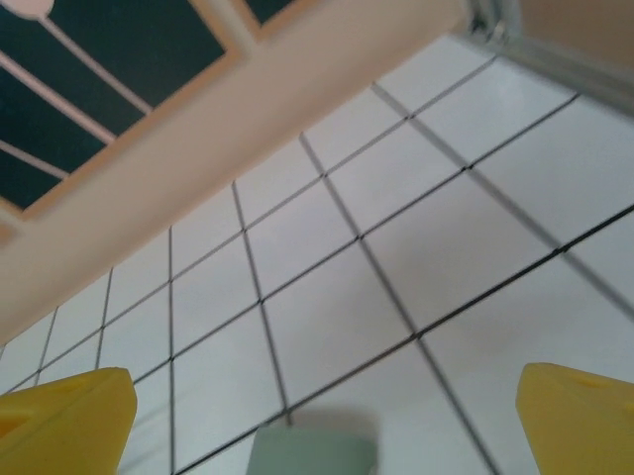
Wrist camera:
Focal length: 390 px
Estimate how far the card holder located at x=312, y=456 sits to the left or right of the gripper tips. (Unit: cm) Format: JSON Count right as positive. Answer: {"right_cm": -0.5}
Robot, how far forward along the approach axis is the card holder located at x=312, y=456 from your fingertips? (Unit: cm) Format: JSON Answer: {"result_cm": 8.2}
